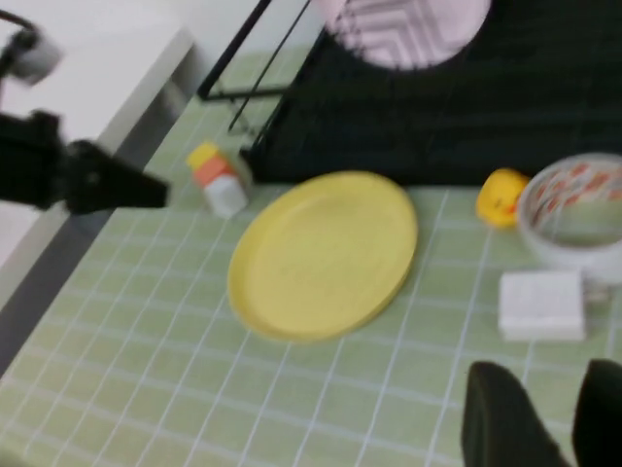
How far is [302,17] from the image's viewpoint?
766mm

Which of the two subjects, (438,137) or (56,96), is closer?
(438,137)

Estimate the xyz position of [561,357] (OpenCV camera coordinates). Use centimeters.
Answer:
(16.3, 7.3, 37.2)

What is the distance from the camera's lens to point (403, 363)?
428 millimetres

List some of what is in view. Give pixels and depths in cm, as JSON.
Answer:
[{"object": "rack", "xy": [467, 117], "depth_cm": 52.0}, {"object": "plate", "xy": [326, 253], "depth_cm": 52.7}]

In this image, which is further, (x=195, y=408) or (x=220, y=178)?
(x=220, y=178)

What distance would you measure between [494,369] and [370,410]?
1.062ft

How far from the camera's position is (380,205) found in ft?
1.725

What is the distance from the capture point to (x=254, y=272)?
0.556m

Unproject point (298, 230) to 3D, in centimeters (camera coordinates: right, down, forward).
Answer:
(-0.4, -1.1, 56.0)

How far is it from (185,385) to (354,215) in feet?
0.706

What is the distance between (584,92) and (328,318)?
10.85 inches

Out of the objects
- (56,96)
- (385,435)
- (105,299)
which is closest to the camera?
(385,435)

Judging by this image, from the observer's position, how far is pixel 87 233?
828 millimetres

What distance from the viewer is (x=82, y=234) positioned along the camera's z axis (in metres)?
0.826

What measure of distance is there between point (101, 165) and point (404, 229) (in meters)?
0.250

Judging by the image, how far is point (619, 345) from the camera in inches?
14.13

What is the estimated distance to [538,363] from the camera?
377 millimetres
